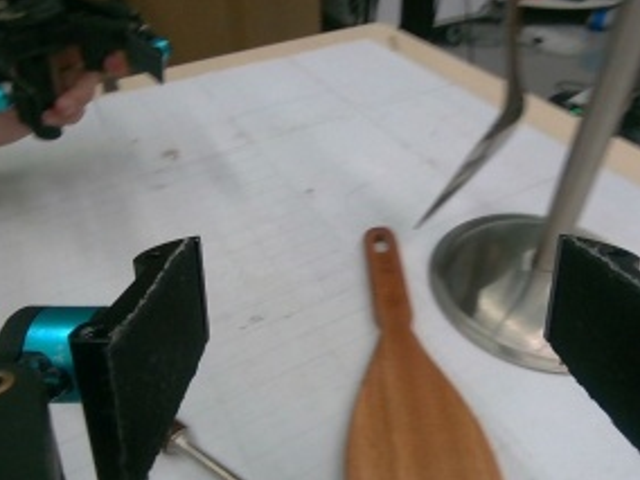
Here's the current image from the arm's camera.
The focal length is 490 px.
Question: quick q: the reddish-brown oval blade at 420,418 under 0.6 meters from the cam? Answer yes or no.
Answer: Yes

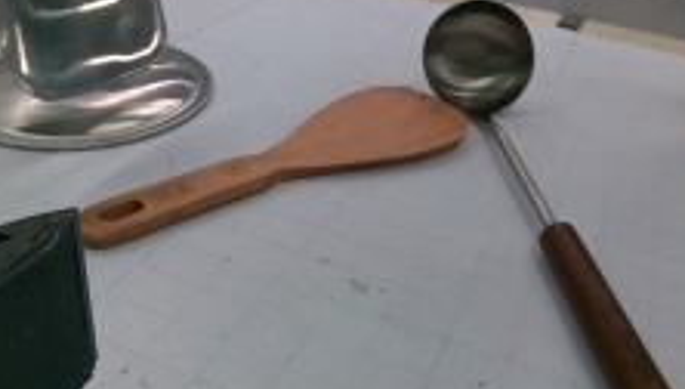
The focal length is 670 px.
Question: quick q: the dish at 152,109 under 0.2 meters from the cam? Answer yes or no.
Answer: No

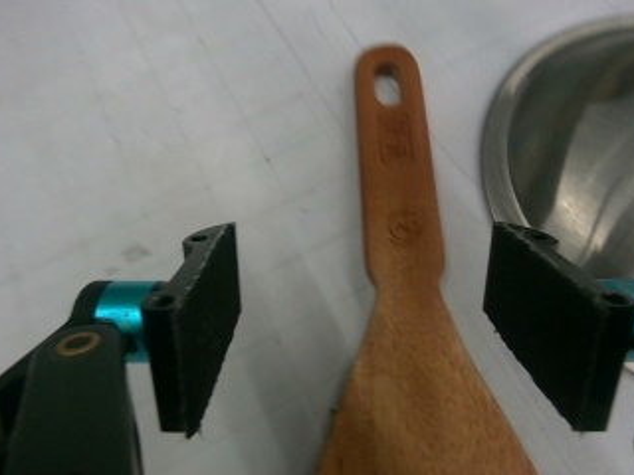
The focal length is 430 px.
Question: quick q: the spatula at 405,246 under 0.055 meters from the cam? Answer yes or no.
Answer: No

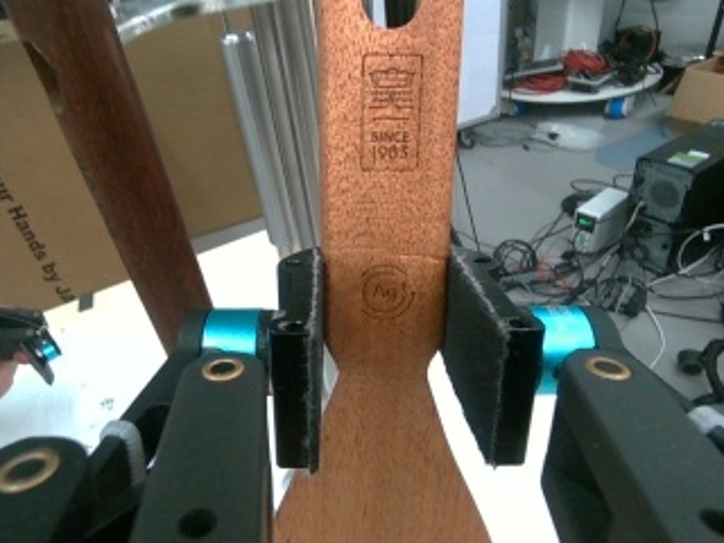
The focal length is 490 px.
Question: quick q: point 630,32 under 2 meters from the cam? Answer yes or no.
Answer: No

